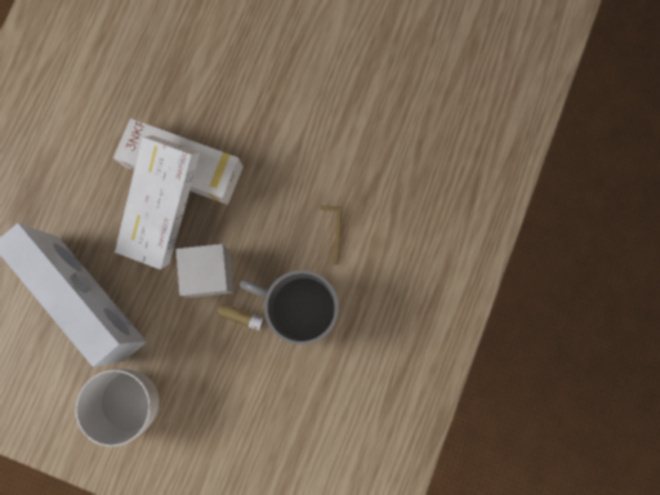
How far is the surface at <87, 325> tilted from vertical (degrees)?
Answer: 90
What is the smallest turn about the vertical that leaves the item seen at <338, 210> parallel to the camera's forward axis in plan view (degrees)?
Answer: 5
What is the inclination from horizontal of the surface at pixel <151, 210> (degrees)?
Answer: 24
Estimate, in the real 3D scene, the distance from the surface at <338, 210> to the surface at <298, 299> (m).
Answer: 0.11
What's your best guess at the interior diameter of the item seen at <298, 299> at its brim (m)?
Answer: 0.07
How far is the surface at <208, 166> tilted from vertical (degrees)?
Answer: 90
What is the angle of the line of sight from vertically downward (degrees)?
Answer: 7
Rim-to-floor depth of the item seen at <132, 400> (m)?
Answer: 0.05
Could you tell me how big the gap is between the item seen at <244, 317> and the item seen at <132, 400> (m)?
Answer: 0.10
